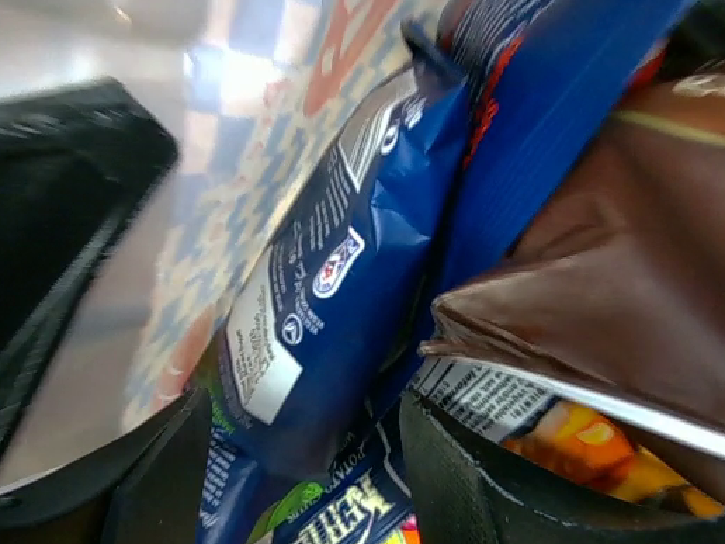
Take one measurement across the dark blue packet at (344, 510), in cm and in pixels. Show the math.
True span ≈ 2.3 cm
Endpoints: (321, 492), (382, 540)
Apparent span = √((382 - 321)² + (540 - 492)²) = 78 px
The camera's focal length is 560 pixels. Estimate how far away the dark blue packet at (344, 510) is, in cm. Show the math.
Distance from the camera = focal length × true span / apparent span = 560 × 2.3 / 78 = 16.5 cm
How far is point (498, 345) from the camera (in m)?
0.10
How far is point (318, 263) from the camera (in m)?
0.12
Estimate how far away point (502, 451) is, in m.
0.10
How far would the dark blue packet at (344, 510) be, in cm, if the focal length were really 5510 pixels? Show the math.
Distance from the camera = focal length × true span / apparent span = 5510 × 2.3 / 78 = 162.5 cm
